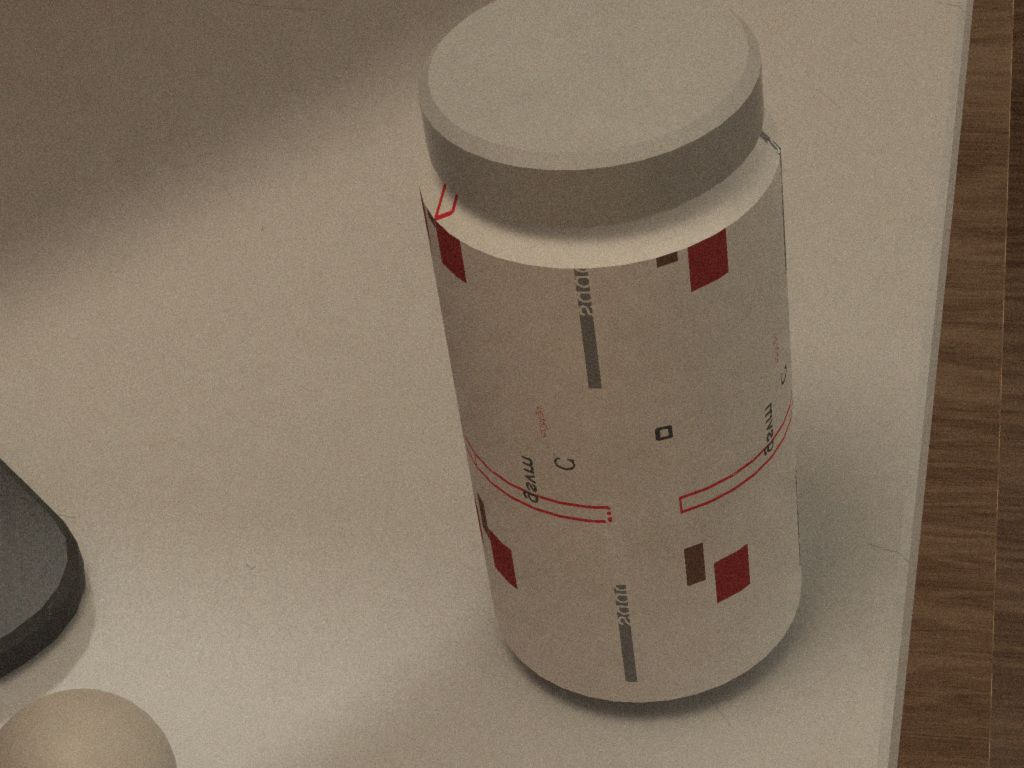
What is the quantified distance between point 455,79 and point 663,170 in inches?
1.66

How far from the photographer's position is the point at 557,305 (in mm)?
374

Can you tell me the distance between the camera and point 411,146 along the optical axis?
0.603 meters

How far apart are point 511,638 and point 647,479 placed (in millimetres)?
65

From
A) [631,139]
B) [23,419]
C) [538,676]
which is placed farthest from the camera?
[23,419]

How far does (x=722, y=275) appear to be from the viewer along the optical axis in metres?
0.377

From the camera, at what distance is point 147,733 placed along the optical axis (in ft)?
1.361

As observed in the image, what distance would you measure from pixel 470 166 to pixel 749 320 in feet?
0.190

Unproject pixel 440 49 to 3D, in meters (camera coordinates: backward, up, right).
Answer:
(-0.386, 0.058, -0.012)

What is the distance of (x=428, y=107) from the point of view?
1.230 ft

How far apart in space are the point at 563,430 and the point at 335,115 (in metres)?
0.247

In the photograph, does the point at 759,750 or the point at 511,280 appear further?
the point at 759,750

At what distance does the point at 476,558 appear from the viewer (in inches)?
18.94

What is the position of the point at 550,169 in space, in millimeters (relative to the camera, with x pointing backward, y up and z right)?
(-359, 34, 6)

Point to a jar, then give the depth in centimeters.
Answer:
(618, 335), 37.7 centimeters

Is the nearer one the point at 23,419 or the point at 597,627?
the point at 597,627

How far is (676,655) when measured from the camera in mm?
429

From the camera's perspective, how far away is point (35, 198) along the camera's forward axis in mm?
606
